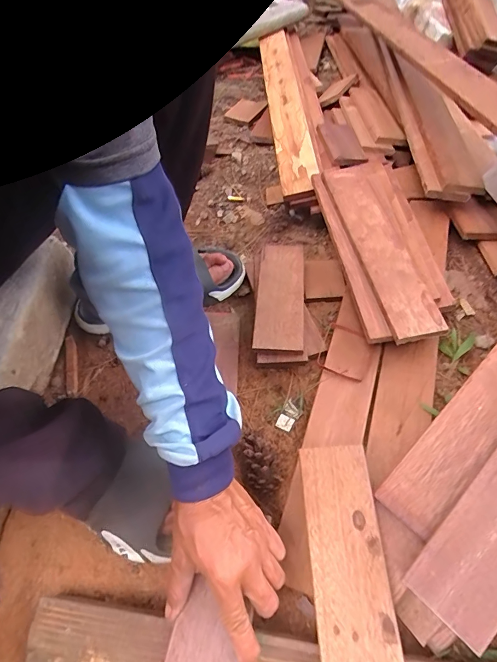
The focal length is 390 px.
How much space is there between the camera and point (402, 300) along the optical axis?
498 mm

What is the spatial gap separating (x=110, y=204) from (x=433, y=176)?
540 millimetres

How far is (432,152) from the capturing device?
64.6cm

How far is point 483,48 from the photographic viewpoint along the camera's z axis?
2.692 feet

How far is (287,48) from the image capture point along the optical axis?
3.128ft

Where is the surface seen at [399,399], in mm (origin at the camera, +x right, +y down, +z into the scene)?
(184, 83, 480)

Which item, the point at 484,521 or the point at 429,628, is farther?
the point at 429,628

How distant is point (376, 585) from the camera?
33.5 centimetres

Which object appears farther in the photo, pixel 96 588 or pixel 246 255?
pixel 246 255

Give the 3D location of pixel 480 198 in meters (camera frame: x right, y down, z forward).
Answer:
(0.375, -0.215, 0.637)

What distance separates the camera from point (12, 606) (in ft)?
1.273

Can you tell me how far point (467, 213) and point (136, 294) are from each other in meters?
0.593

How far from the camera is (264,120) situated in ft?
2.834

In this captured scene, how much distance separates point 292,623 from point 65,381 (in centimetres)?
40.3

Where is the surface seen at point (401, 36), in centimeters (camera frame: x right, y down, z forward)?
(29.2, -56.1, 75.2)

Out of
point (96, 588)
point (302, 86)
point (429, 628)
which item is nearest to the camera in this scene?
point (429, 628)

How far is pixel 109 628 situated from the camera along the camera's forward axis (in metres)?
0.350

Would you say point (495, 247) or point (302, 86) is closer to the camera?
point (495, 247)

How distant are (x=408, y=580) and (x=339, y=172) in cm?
55.3

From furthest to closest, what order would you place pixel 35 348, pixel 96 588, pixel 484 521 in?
pixel 35 348, pixel 96 588, pixel 484 521

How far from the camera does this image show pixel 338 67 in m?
0.980

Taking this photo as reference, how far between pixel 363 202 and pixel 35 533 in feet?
1.952

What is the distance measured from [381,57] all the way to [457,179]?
464 millimetres
